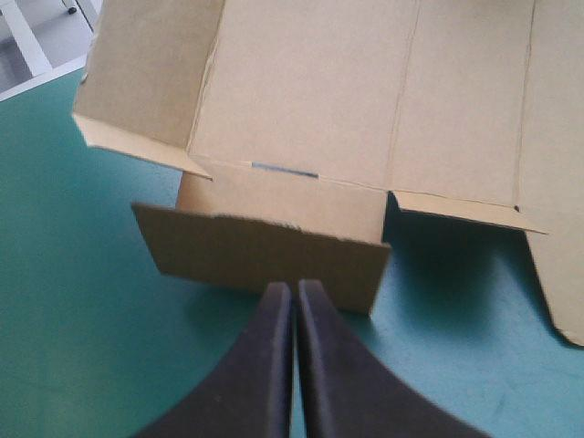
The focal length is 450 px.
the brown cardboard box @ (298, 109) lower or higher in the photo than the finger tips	higher
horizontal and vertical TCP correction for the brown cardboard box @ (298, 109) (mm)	right: 10 / up: 3
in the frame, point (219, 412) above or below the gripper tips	below
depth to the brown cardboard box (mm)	394
